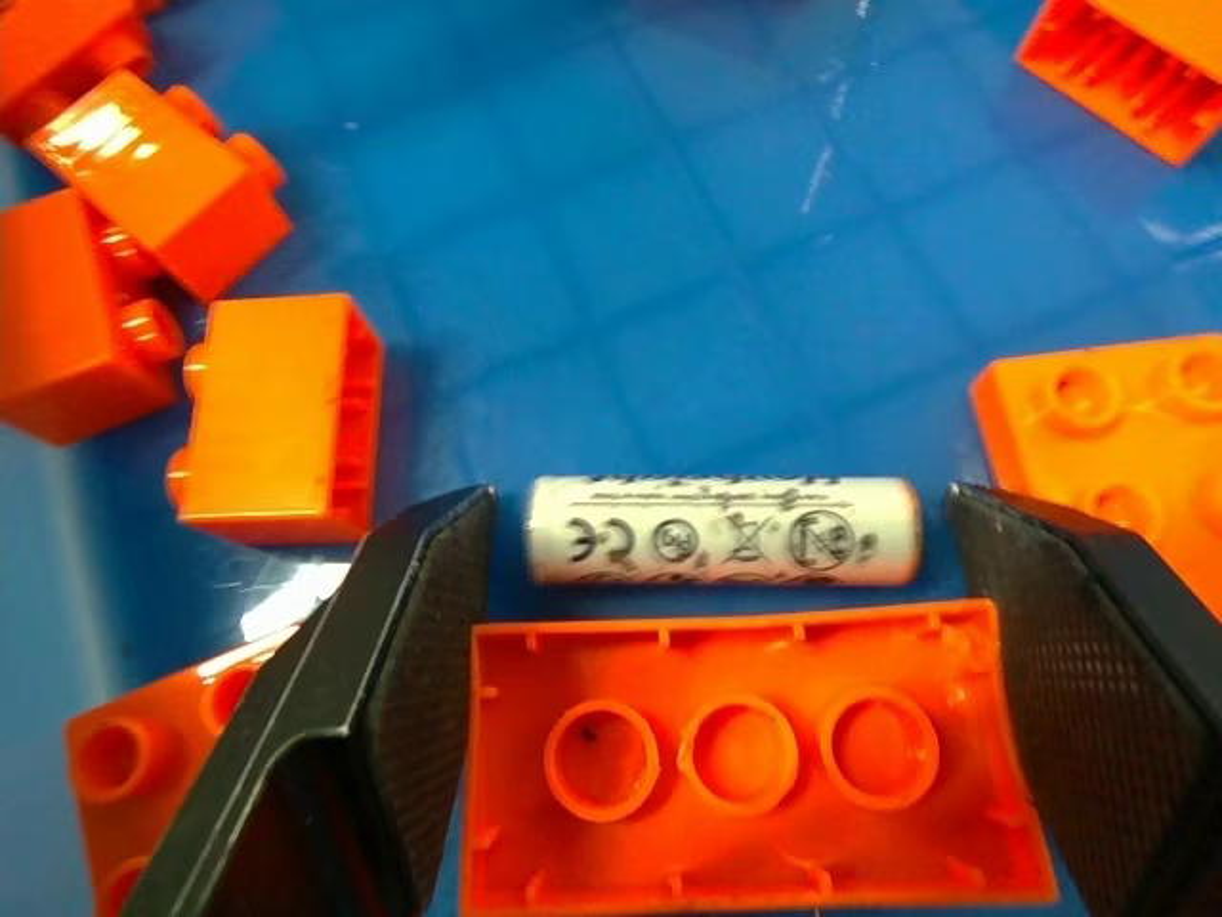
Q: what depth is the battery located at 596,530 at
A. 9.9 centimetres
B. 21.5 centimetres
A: A.
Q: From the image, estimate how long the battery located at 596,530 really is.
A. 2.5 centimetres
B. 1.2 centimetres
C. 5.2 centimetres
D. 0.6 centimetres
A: C.
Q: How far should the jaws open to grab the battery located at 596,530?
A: 1.4 centimetres
